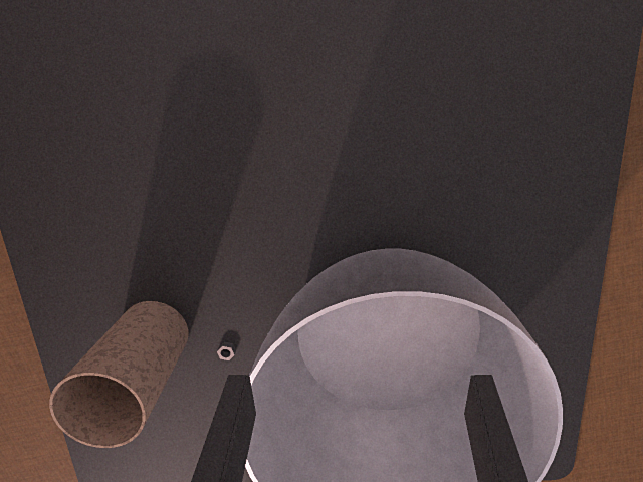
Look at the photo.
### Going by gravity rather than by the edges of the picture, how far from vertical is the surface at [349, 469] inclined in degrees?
10

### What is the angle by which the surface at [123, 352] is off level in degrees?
88

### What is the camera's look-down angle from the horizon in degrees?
68

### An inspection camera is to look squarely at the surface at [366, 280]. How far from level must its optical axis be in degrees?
3

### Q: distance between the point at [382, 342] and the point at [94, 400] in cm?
16

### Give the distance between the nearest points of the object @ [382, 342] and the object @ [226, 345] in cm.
4

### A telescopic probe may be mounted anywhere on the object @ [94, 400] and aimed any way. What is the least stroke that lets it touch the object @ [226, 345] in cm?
2

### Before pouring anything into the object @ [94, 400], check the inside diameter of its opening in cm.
4

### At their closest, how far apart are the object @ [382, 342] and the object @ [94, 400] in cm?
5

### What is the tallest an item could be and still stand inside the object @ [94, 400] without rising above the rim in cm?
7

